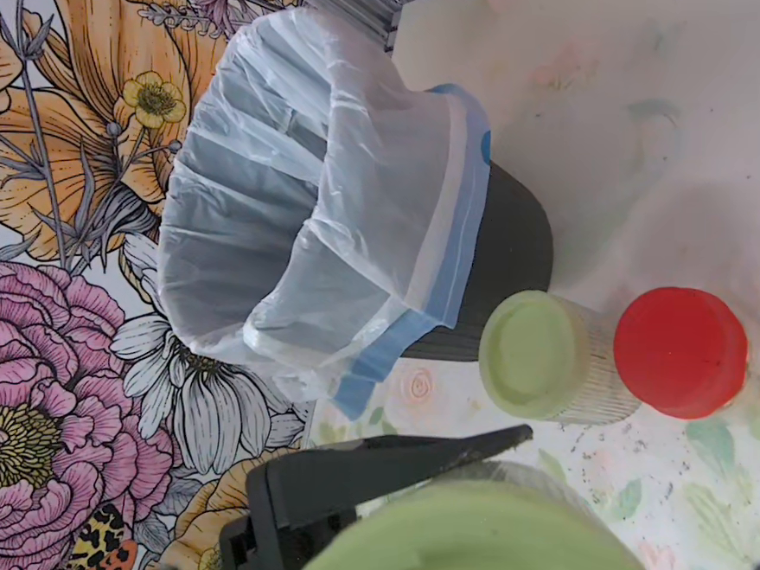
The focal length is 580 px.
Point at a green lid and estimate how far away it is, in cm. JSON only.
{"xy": [537, 354], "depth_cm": 38.4}
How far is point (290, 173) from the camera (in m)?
0.53
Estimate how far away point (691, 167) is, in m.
0.48
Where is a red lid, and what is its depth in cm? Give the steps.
Position in the image: (683, 350)
Opposite edges: (614, 353), (749, 353)
Apparent span = 749 - 614 = 135 px
Real span ≈ 7.3 cm
Distance from the camera = focal length × real span / apparent span = 580 × 7.3 / 135 = 31.4 cm
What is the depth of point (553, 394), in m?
0.37
